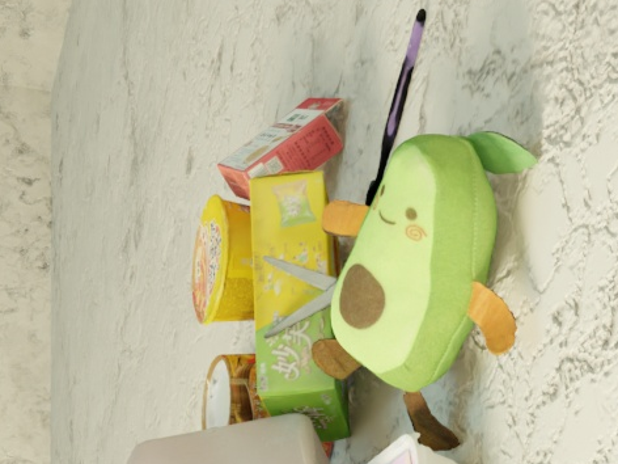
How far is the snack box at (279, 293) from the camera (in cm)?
110.2
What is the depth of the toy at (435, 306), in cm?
89.4
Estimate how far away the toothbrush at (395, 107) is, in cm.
106.9
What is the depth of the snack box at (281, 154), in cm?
124.3
